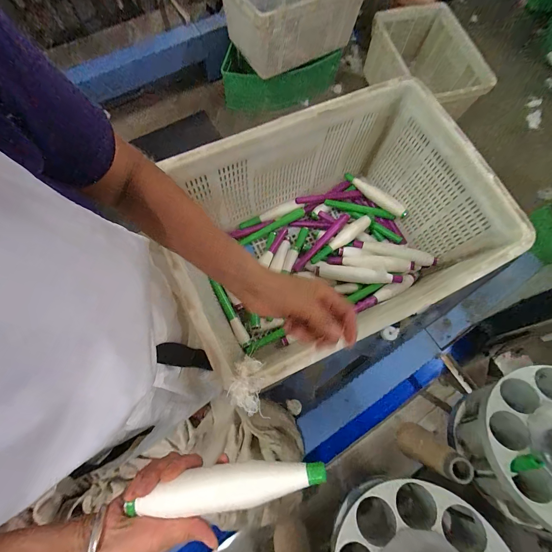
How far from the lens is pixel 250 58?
110.3 cm

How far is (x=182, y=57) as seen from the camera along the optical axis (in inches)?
47.32

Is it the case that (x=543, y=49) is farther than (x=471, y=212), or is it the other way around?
(x=543, y=49)

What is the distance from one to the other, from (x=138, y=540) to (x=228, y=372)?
7.40 inches

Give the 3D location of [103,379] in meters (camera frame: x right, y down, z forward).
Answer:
(-0.135, 0.081, 0.219)

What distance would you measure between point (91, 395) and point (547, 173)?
2.001 meters

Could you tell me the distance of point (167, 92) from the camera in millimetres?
1352

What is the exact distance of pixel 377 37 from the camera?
3.804ft

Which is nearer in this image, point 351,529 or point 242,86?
point 351,529

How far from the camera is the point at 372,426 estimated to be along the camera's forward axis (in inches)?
39.20

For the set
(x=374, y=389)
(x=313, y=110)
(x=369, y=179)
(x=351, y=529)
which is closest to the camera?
(x=351, y=529)

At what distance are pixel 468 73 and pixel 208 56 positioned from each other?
1.033m

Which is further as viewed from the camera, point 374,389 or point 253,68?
point 253,68

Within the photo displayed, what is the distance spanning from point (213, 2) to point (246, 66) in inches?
8.76

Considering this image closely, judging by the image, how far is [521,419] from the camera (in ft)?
1.488

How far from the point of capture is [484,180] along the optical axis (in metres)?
0.498

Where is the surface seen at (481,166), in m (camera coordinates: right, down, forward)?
(0.366, -0.195, 0.498)

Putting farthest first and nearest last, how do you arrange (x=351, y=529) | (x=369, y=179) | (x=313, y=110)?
(x=369, y=179), (x=313, y=110), (x=351, y=529)

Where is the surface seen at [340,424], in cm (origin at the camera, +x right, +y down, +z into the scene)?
(20.6, 47.2, 89.2)

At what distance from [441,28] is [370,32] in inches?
10.07

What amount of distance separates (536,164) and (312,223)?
1432mm

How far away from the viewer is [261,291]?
12.03 inches

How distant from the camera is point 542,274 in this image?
92.9 cm
